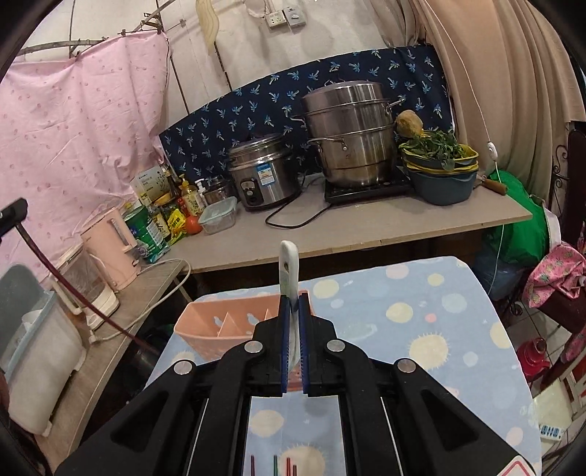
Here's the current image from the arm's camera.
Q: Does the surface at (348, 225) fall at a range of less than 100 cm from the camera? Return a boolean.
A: true
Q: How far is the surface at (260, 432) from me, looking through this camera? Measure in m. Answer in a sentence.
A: The distance between the lens and the surface at (260, 432) is 0.234 m.
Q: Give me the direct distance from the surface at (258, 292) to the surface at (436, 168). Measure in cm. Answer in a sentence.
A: The actual distance between the surface at (258, 292) and the surface at (436, 168) is close to 53.3 cm.
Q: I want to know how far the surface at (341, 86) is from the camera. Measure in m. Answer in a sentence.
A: From the lens, the surface at (341, 86) is about 0.493 m away.
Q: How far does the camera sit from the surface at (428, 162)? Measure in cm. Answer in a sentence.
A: Looking through the camera, the surface at (428, 162) is about 47.2 cm away.
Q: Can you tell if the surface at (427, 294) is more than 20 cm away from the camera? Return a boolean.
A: true
